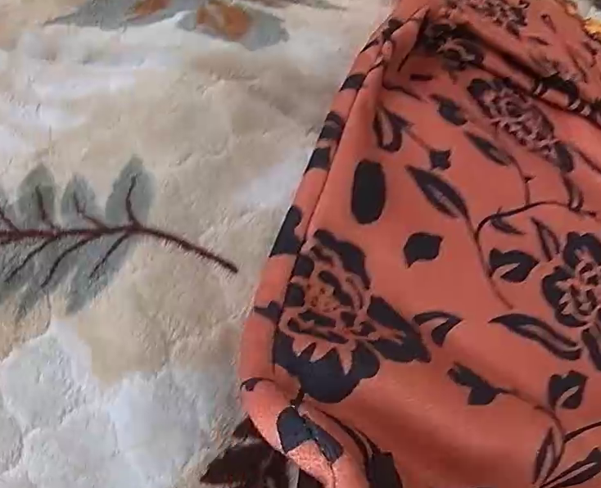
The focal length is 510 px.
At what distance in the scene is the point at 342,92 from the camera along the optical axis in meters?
0.210

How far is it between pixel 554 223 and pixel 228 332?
0.583ft

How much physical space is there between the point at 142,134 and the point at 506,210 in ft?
0.541

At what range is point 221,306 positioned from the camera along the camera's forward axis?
0.524 feet

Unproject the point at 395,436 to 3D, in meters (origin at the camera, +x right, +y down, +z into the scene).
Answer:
(0.029, 0.059, 0.145)

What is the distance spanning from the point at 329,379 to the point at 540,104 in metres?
0.250

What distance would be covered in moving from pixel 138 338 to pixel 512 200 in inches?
7.19

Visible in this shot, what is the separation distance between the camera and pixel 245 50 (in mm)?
225

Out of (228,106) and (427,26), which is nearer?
(228,106)

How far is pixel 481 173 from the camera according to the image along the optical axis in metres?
0.233

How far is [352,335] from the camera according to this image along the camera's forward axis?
0.156 metres

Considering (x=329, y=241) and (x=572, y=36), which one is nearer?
(x=329, y=241)

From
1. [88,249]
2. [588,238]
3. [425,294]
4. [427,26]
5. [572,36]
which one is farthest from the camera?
[572,36]

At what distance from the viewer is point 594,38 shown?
39.0 cm

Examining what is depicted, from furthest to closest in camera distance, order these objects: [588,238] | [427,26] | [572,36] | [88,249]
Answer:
[572,36] → [427,26] → [588,238] → [88,249]

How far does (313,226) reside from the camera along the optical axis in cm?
17.1

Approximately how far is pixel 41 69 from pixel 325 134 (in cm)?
13.3

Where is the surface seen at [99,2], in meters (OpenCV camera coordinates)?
(-0.105, -0.131, 0.229)

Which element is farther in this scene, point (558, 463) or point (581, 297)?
point (581, 297)

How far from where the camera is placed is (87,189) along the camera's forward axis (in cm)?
16.7

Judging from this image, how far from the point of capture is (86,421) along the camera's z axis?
0.438 feet

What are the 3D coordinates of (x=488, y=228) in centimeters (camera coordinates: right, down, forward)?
(8.3, -0.9, 21.5)

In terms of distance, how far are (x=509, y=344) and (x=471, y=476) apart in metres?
0.060
